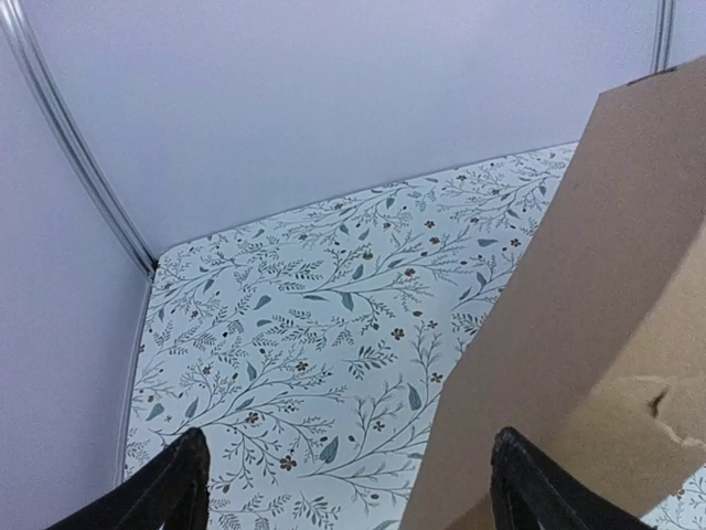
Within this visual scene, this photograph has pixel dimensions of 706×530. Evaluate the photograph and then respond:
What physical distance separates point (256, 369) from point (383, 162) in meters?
0.42

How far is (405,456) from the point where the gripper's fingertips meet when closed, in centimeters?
31.1

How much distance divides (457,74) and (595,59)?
325 mm

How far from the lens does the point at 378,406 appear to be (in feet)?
1.32

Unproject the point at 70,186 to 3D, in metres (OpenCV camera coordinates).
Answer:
(-0.466, -0.122, 0.502)

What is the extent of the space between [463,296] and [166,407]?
1.422ft

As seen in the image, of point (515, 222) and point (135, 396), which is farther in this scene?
point (515, 222)

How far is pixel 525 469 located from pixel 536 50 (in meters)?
0.72

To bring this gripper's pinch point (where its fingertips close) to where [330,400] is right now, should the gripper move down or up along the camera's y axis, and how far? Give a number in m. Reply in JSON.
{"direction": "down", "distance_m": 0.112}

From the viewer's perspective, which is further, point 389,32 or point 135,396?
point 389,32

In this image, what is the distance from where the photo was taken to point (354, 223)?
638 mm

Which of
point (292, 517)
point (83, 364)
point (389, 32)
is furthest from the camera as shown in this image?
point (389, 32)

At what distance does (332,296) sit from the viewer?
533 millimetres

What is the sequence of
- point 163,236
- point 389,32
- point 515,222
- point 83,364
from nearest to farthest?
point 83,364 < point 389,32 < point 515,222 < point 163,236

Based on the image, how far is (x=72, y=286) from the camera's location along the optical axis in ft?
1.53

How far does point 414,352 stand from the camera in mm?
445

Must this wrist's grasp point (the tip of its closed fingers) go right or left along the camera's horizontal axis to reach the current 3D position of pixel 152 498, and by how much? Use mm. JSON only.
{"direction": "left", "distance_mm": 42}

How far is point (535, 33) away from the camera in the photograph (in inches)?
21.11

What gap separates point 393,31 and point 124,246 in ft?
2.03

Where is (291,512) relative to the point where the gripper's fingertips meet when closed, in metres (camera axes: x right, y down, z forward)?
(-0.060, 0.212, 0.237)

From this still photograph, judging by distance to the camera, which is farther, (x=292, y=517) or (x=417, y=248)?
(x=417, y=248)

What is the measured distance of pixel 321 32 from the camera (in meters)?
0.50

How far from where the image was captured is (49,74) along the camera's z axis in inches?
16.65

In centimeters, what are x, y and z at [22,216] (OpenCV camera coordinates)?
(-45.0, -5.9, 38.1)

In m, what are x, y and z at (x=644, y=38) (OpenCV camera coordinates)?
(0.645, -0.483, 0.545)

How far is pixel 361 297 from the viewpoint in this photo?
1.715ft

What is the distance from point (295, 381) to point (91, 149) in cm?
52.1
